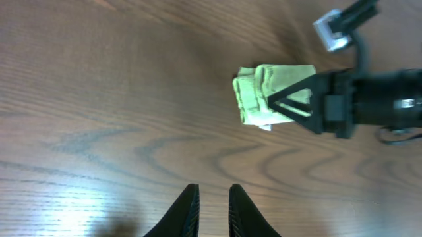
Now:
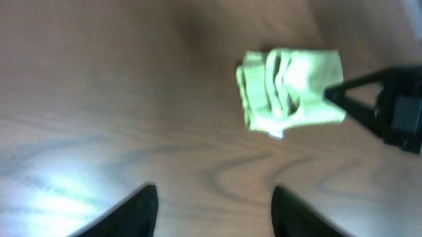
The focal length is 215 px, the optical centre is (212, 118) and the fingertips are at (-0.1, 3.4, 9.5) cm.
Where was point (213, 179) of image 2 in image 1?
[216, 163]
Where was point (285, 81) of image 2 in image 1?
[269, 88]
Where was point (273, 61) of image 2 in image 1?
[260, 73]
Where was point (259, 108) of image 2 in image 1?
[250, 109]
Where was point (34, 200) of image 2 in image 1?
[92, 171]
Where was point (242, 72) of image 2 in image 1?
[237, 82]
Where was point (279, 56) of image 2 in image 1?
[264, 69]
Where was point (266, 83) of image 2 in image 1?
[255, 90]
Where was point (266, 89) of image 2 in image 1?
[255, 94]
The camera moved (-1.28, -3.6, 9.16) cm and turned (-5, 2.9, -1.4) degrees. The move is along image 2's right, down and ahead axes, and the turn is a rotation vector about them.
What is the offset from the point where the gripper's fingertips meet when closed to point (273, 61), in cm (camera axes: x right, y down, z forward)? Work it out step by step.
Match in image 1: (260, 73)
Lens distortion: small
Without the rotation = (260, 73) rotated by (5, -2.9, 1.4) degrees = (251, 55)
Shift in x = 251 − 273 = -22 px
Pixels from centre = 251 − 212 = 39 px
Depth = (focal length × move right − pixels from centre × move ahead) ÷ shift = (215 × (-1.28) − 39 × 9.16) ÷ (-22) = (-275.2 − 357.24) ÷ (-22) = -632.44 ÷ (-22) = 28.7 cm
Right of the camera = (x − centre x) × depth ÷ focal length = (273 − 212) × 28.7 ÷ 215 = 8.1 cm
Down from the camera = (y − centre y) × depth ÷ focal length = (61 − 118) × 28.7 ÷ 215 = -7.6 cm
From the fingertips = (right, down, depth) − fingertips = (8.1, -7.6, 28.7) − (-0.1, 3.4, 9.5) = (8.2, -11.0, 19.2) cm
Between the fingers? no
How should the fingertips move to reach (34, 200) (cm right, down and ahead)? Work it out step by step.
Match in image 1: (92, 171)
Lens distortion: small
Without the rotation = (92, 171) rotated by (5, -2.9, 1.4) degrees = (78, 150)
Shift in y = 150 − 200 = -50 px
Pixels from centre = 150 − 118 = 32 px
Depth = (focal length × move down − pixels from centre × move ahead) ÷ shift = (215 × (-3.6) − 32 × 9.16) ÷ (-50) = (-774 − 293.12) ÷ (-50) = -1067.12 ÷ (-50) = 21.3 cm
Right of the camera ≈ -17.9 cm
Down from the camera ≈ 8.3 cm
From the fingertips = (right, down, depth) − fingertips = (-17.9, 8.3, 21.3) − (-0.1, 3.4, 9.5) = (-17.8, 4.9, 11.8) cm
Between the fingers? no
